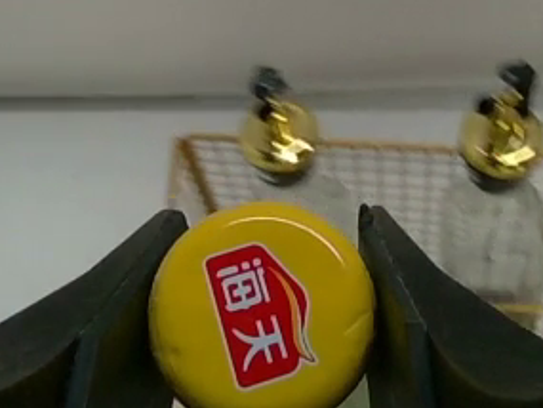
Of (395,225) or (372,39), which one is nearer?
(395,225)

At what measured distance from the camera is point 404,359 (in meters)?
0.089

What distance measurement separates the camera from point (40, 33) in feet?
2.309

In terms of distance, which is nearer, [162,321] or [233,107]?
[162,321]

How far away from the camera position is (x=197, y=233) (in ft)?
0.379

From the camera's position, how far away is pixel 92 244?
0.675 meters

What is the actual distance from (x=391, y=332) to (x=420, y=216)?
0.528 meters

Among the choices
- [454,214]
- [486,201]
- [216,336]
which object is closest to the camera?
[216,336]

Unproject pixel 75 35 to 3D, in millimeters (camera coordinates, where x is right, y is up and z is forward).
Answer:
(-184, 159, 702)

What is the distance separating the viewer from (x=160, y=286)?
114mm

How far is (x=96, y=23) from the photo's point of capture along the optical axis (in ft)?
2.251

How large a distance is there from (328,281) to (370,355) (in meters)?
0.012

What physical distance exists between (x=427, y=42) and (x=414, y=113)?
6.9 cm

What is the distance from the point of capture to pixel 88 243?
67.7 centimetres

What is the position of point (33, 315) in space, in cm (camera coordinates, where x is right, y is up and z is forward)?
(-2.9, -1.4, 9.5)

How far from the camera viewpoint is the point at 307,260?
0.363 feet

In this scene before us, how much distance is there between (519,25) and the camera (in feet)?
2.091

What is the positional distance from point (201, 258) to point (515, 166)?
0.731ft

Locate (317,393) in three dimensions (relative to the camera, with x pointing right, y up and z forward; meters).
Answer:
(0.006, -0.025, 0.104)

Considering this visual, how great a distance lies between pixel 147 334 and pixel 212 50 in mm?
612

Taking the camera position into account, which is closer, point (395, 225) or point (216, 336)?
point (216, 336)

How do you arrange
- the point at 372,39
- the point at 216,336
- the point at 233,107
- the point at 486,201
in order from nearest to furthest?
the point at 216,336
the point at 486,201
the point at 372,39
the point at 233,107
